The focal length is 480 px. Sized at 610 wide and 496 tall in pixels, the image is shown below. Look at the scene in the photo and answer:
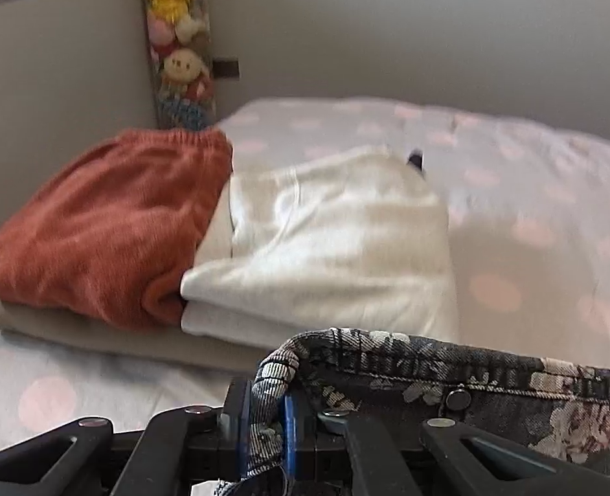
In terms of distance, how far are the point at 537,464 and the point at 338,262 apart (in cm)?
34.9

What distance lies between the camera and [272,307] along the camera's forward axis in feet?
1.30

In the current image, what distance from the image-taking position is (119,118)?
64.04 inches

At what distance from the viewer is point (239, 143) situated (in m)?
0.93

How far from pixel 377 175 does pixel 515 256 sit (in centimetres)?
23.2

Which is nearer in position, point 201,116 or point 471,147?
point 471,147

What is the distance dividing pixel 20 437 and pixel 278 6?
5.363 ft

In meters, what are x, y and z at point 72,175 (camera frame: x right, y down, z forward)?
(-0.271, -0.088, 0.524)

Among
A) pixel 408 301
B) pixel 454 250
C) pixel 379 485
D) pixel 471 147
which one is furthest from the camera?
pixel 471 147

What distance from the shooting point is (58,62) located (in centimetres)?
130.4

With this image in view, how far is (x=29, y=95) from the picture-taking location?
1.23 meters

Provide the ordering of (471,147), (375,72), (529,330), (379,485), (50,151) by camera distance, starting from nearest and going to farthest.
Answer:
(379,485), (529,330), (471,147), (50,151), (375,72)

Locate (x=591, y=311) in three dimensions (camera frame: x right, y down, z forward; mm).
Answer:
(356, 72, 526)

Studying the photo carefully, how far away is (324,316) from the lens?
1.298 feet

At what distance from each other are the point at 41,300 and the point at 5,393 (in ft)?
0.37

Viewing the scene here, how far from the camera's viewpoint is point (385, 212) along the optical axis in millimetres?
487

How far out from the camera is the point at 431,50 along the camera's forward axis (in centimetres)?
157.4

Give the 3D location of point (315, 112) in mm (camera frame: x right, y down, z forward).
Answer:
(26, -303, 1065)

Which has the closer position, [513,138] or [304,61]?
[513,138]

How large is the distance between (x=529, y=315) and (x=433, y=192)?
18.3 cm

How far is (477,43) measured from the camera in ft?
4.99

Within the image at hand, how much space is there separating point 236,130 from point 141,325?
64.8 centimetres

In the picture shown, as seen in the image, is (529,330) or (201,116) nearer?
(529,330)
